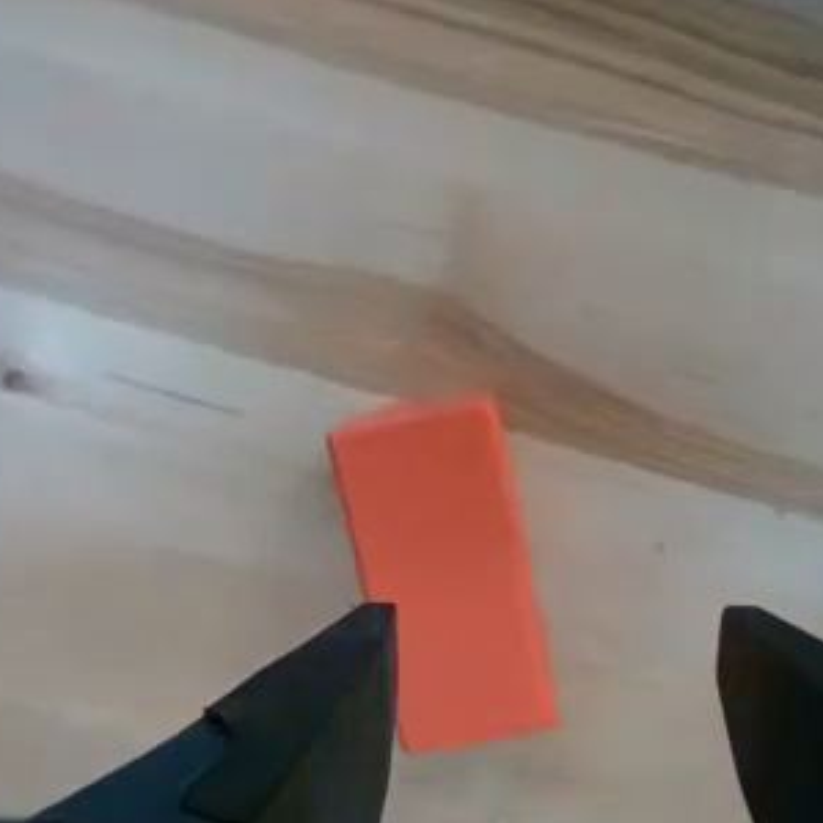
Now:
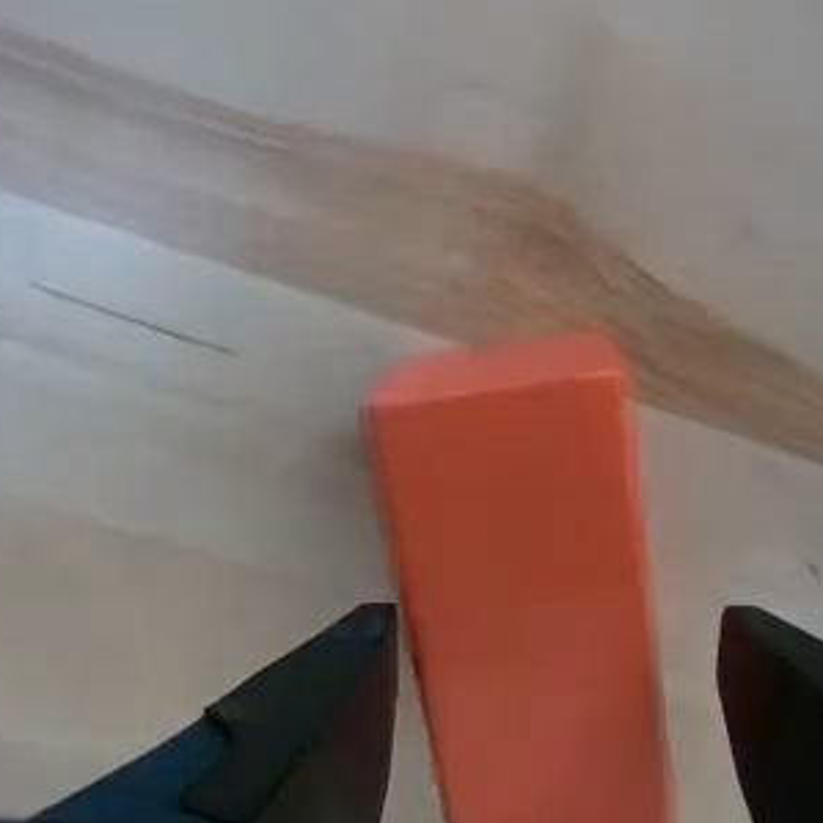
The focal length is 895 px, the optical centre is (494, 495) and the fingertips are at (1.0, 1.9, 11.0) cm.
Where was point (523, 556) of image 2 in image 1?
[440, 534]
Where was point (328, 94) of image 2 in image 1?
[299, 236]
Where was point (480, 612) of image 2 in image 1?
[414, 576]
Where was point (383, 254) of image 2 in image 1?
[341, 341]
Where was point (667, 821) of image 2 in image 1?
[553, 721]
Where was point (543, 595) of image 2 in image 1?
[455, 561]
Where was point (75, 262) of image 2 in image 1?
[131, 357]
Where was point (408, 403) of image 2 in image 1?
[358, 433]
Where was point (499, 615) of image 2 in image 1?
[427, 578]
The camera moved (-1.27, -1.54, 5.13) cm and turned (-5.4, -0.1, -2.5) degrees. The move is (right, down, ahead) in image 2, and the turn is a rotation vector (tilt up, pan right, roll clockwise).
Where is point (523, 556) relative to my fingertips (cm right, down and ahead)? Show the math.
Match in image 1: (440, 534)
Lens distortion: small
Corrected for the turn = (440, 534) rotated by (5.4, 0.1, 2.5) degrees = (442, 447)
Shift in y = 447 - 556 = -109 px
Pixels from centre = 447 - 495 = -48 px
Depth = (focal length × move down - pixels from centre × move ahead) / shift = (895 × (-1.54) - (-48) × 5.13) / (-109) = (-1378.3 - (-246.24)) / (-109) = -1132.06 / (-109) = 10.4 cm
Right of the camera = (x - centre x) × depth / focal length = (523 - 494) × 10.4 / 895 = 0.3 cm
Down from the camera = (y - centre y) × depth / focal length = (556 - 495) × 10.4 / 895 = 0.7 cm
Offset = (right, down, depth) - fingertips = (0.3, 0.7, 10.4) - (1.0, 1.9, 11.0) = (-0.7, -1.2, -0.6) cm
Between the fingers? maybe
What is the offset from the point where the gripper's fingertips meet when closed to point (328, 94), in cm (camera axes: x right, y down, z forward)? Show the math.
Match in image 1: (299, 236)
Lens distortion: small
Corrected for the turn = (299, 236) rotated by (5.4, 0.1, 2.5) degrees = (308, 133)
Shift in y = 133 - 94 = 39 px
Pixels from centre = 133 - 495 = -362 px
Depth = (focal length × move down - pixels from centre × move ahead) / shift = (895 × (-1.54) - (-362) × 5.13) / 39 = (-1378.3 - (-1857.06)) / 39 = 478.76 / 39 = 12.3 cm
Right of the camera = (x - centre x) × depth / focal length = (328 - 494) × 12.3 / 895 = -2.3 cm
Down from the camera = (y - centre y) × depth / focal length = (94 - 495) × 12.3 / 895 = -5.5 cm
Offset = (right, down, depth) - fingertips = (-2.3, -5.5, 12.3) - (1.0, 1.9, 11.0) = (-3.3, -7.4, 1.3) cm
Between the fingers? no
